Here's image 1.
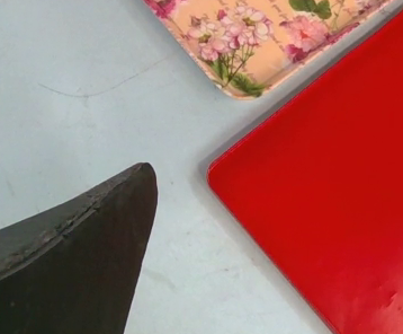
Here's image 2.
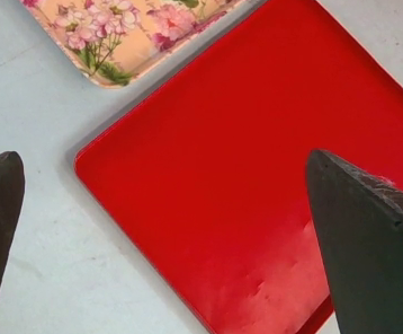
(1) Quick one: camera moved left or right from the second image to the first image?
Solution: Left.
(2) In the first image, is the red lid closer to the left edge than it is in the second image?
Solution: No.
